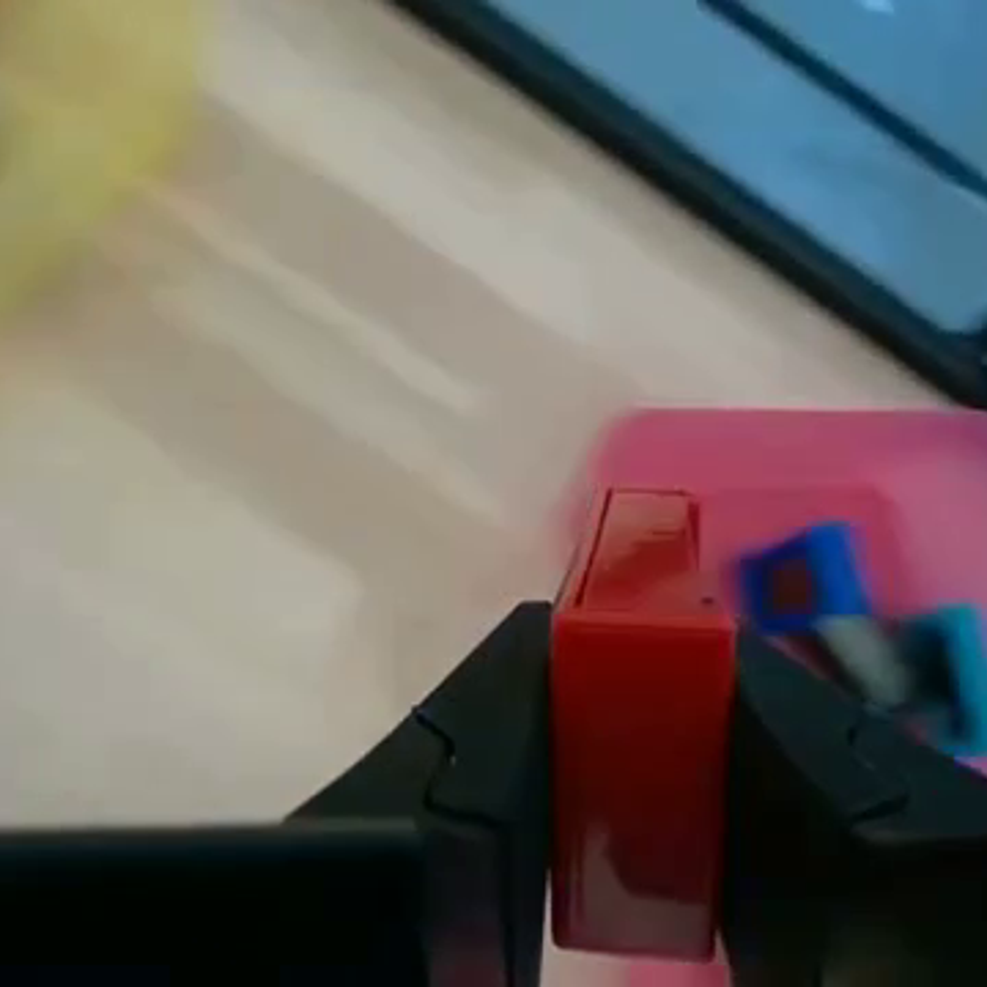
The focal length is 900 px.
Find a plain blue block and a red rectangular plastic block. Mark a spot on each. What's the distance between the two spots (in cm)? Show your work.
Plain blue block: at (801, 585), depth ~ 34.4 cm
Red rectangular plastic block: at (642, 670), depth ~ 8.0 cm
Gap across the image ~ 9.5 cm
Depth gap = 34.4 - 8.0 = 26.4 cm
Straight-line distance = sqrt(gap across the image**2 + depth gap**2) = sqrt(9.5**2 + 26.4**2) = 28.1 cm
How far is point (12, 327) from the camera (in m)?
0.332
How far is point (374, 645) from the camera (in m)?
0.335
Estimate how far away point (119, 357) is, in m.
0.341
